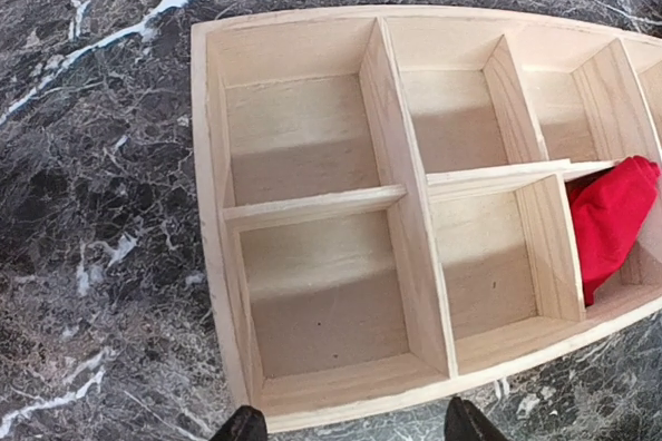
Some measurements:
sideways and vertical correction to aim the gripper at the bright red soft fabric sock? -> right by 5.4 inches; up by 0.8 inches
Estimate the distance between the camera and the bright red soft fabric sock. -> 6.7 inches
